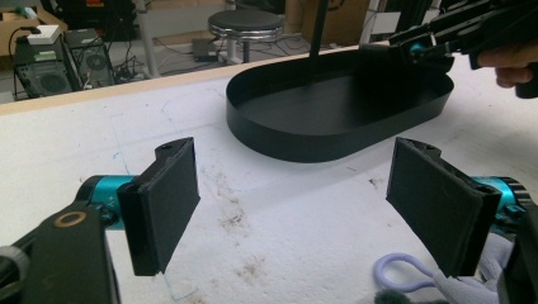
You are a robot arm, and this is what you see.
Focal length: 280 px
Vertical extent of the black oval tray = 0.030 metres
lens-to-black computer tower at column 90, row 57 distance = 1.308 metres
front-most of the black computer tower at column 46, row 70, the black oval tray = the black oval tray
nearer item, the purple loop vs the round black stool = the purple loop
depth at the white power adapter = 1.212 metres
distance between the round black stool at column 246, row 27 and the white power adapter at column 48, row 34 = 0.911 metres
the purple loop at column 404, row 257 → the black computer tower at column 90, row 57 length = 1.563 metres
